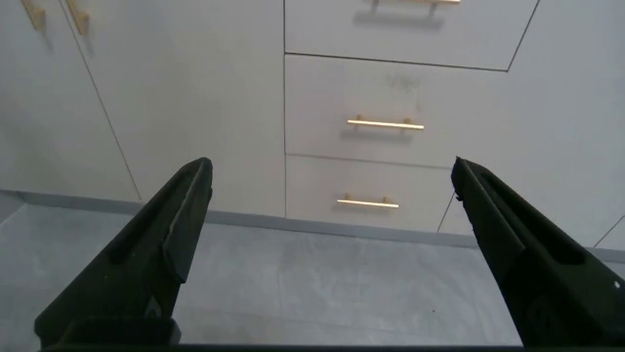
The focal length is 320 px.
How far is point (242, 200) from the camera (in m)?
0.81
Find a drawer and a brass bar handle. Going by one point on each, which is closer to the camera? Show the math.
Drawer: pixel (465, 34), depth ≈ 51.8 cm
Brass bar handle: pixel (358, 121), depth ≈ 61.0 cm
Comparison: 51.8 < 61.0
Closer to the camera: drawer
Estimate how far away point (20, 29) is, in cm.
58.8
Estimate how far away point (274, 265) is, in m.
0.85
